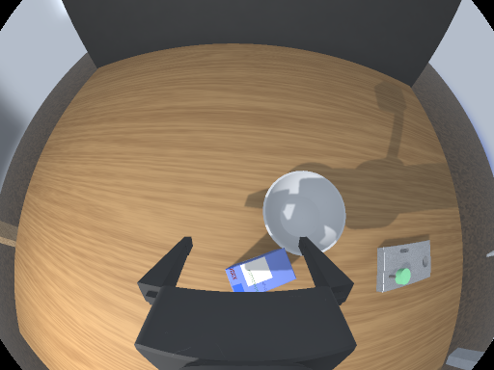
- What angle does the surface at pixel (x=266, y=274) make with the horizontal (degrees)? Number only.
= 0
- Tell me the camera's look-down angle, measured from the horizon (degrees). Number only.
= 68
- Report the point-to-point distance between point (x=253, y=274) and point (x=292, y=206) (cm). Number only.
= 12.8
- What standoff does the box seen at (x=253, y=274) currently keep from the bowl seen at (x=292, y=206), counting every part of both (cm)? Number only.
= 0.4
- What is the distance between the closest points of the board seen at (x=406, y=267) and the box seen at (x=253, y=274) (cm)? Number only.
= 16.2
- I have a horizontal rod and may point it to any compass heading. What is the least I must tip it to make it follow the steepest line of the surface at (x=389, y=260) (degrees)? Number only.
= 1
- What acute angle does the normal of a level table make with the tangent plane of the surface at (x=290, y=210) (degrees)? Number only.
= 90
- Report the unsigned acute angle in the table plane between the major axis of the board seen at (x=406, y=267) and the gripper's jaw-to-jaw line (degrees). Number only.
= 4
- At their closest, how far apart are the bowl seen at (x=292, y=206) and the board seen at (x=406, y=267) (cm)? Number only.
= 9.2
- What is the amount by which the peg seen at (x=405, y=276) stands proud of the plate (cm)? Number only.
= 1.3
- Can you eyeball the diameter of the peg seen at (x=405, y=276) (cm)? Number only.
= 2.6
